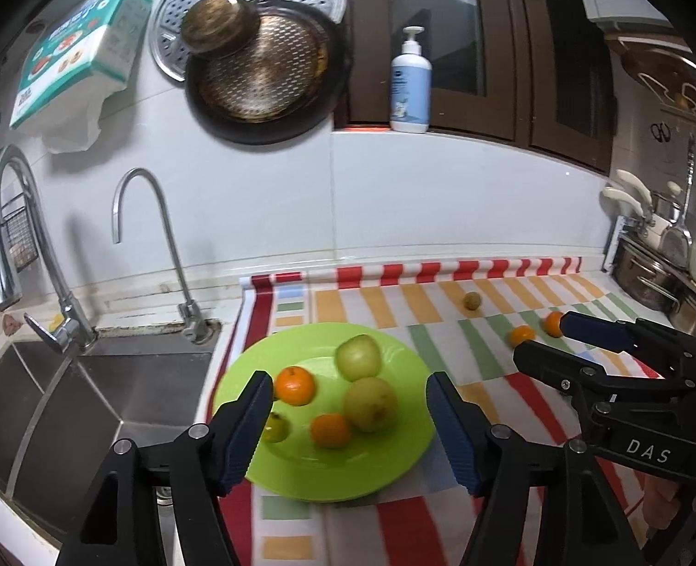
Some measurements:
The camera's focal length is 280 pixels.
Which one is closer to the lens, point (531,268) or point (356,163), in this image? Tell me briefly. Of point (531,268) and point (356,163), the one in front from the camera's view is point (356,163).
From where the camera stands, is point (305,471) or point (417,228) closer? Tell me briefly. Between point (305,471) and point (417,228), the lens is nearest to point (305,471).
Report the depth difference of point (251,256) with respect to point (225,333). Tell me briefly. Point (251,256) is farther from the camera than point (225,333) by 2.6 in.
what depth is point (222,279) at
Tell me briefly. Point (222,279) is at a depth of 17.1 in.
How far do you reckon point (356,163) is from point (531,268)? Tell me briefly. Taking depth into account, point (356,163) and point (531,268) are 15.9 in apart.
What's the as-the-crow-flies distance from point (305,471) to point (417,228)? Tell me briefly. The direct distance between point (305,471) and point (417,228) works out to 15.3 in.
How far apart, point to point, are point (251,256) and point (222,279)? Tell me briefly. A string stretched from point (251,256) to point (222,279) would measure 2.4 in.
